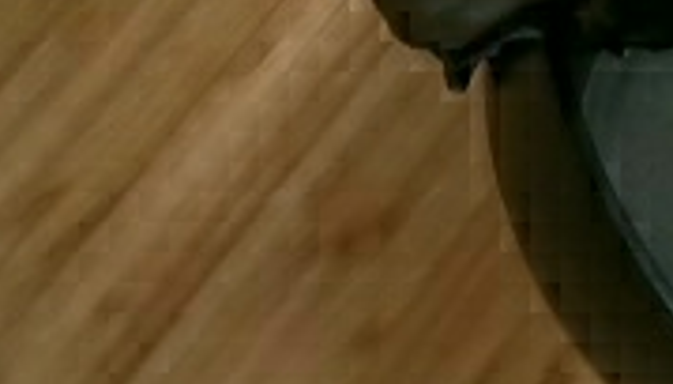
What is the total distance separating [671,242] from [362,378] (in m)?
0.143

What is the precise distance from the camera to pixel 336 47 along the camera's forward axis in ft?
1.220

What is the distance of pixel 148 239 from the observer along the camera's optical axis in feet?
1.138

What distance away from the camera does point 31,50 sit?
36.7 centimetres

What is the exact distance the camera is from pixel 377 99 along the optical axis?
1.202ft

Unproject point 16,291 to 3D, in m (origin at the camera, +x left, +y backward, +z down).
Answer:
(0.095, -0.339, 0.029)

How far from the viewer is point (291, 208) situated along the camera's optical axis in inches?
13.89

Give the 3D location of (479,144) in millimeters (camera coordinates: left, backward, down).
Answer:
(-44, -363, -14)

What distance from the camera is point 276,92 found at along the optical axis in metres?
0.366

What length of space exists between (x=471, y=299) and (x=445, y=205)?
30 millimetres

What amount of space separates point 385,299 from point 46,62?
0.427 feet

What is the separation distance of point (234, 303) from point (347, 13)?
10.2 cm

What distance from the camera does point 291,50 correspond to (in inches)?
14.60

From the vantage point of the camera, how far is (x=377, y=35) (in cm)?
37.4

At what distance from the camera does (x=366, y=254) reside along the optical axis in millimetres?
349

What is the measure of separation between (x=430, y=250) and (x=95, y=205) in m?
0.102

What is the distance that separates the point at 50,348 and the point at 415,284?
0.109 m

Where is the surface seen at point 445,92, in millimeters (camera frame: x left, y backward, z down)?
(-34, -369, -31)
